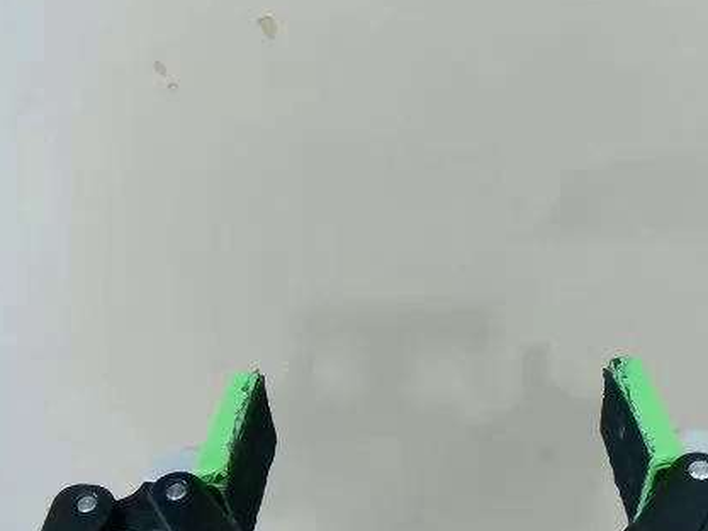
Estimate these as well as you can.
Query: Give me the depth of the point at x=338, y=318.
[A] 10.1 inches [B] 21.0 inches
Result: [A] 10.1 inches
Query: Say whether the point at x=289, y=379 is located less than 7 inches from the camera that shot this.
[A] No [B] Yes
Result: [A] No
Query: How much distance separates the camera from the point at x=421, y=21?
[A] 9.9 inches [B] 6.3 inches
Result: [A] 9.9 inches
